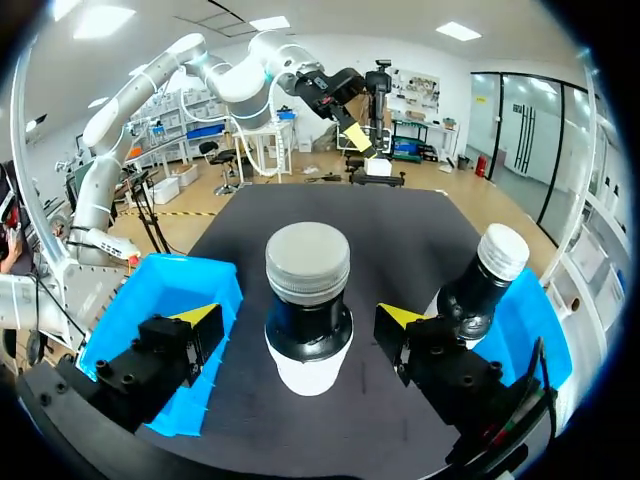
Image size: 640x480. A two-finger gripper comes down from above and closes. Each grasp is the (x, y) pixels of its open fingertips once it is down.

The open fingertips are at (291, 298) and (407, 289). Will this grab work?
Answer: No

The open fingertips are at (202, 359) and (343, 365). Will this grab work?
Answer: No

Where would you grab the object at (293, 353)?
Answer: [[248, 298], [369, 295]]

